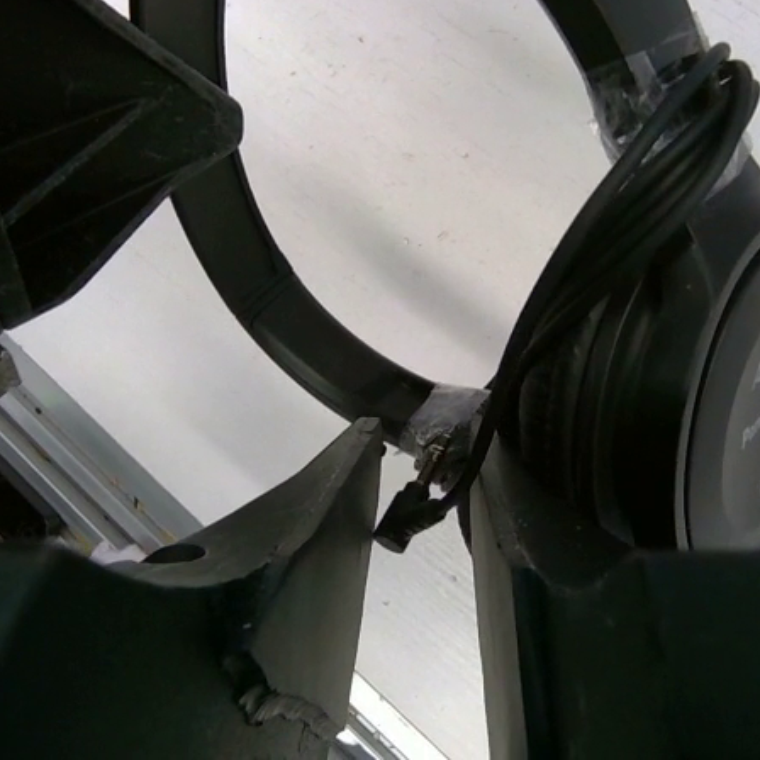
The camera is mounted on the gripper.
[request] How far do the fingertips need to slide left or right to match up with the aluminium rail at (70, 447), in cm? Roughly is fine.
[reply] Left 22 cm
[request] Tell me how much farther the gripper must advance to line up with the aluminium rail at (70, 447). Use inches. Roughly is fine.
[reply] 5 in
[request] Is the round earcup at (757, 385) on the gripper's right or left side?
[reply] Right
